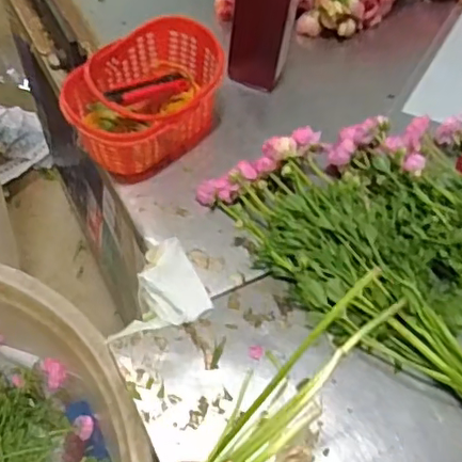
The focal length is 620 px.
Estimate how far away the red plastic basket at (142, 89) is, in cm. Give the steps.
Edge pixels: (80, 141), (221, 46)
Real size ≈ 21.0 cm
Size in the image = √((221 − 80)² + (141 − 46)²) = 170 px
Depth = focal length × real size ÷ size in the image = 620 × 21.0 ÷ 170 = 76.6 cm
